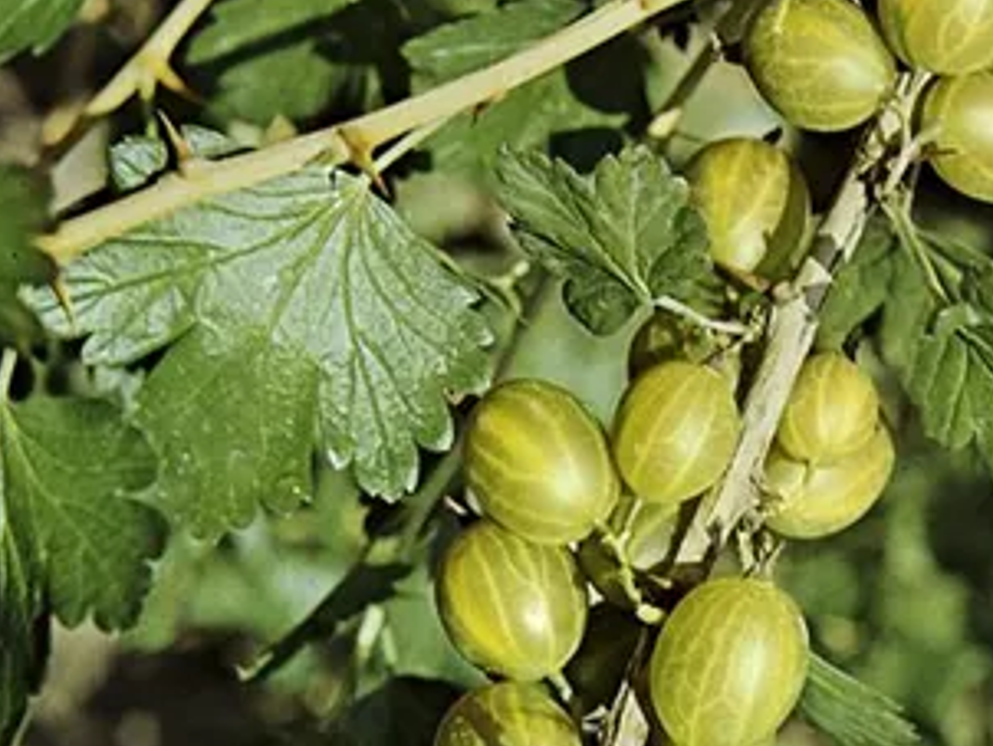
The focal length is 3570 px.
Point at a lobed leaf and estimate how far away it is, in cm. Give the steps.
Pixel: (281, 343)
Opposite edges: (44, 317), (484, 356)
Apparent size = √((484 − 44)² + (356 − 317)²) = 442 px
Real size ≈ 5.0 cm
Depth = focal length × real size / apparent size = 3570 × 5.0 / 442 = 40.4 cm
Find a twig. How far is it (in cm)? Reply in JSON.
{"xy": [494, 77], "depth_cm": 38.7}
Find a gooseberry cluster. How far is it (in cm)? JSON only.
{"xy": [636, 599], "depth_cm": 37.9}
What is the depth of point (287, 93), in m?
0.463
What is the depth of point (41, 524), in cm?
42.2
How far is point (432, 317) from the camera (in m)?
0.409
